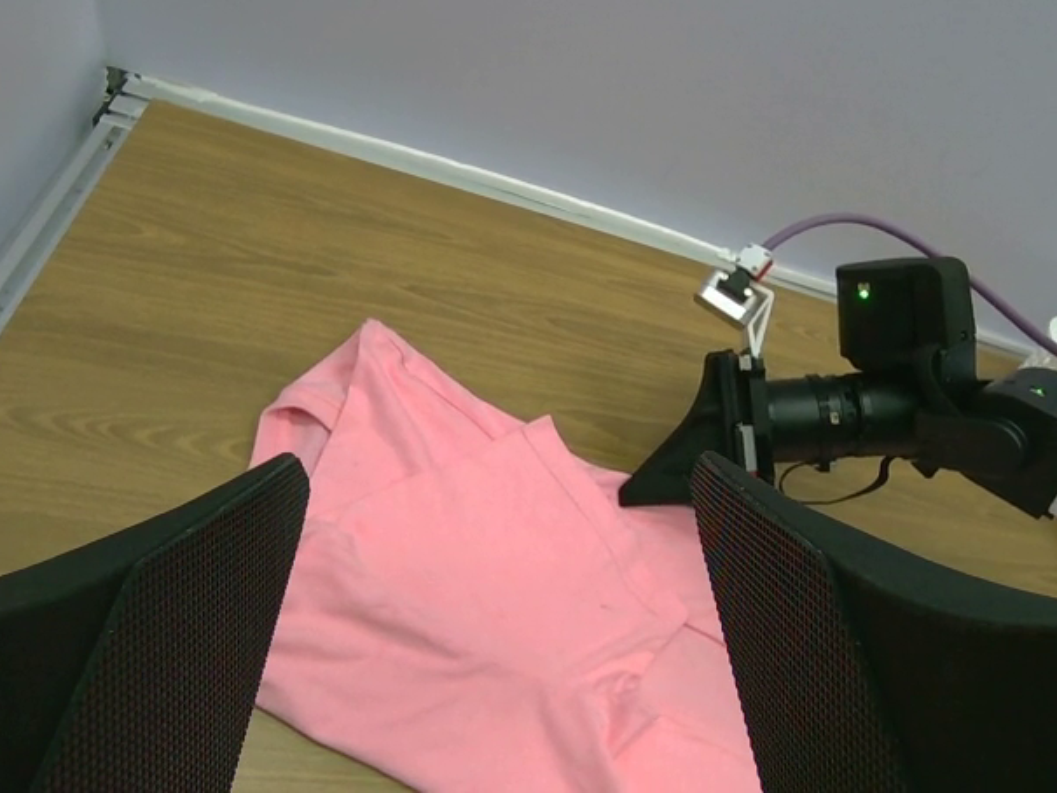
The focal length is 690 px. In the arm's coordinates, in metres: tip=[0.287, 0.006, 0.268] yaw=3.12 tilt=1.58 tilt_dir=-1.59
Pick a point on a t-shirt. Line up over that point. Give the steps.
T-shirt: at (493, 631)
Going straight down, the gripper lands at: (333, 732)
Gap right in the image ~ 0.082 m
Gap up in the image ~ 0.061 m
Image right, in the arm's axes = (cos(yaw), sin(yaw)) = (cos(3.12), sin(3.12)) = (-1.000, 0.022)
Image up, in the arm's axes = (-sin(yaw), cos(yaw)) = (-0.022, -1.000)
Move = gap right * image right + gap up * image up = 0.082 * (-1.000, 0.022) + 0.061 * (-0.022, -1.000) = (-0.083, -0.059) m
Goal = tip + move = (0.287, 0.006) + (-0.083, -0.059) = (0.204, -0.053) m
Length of the move = sqrt((-0.083)**2 + (-0.059)**2) = 0.102 m
Lined up before the move (within 0.02 m)? 0.102 >= 0.02, so no
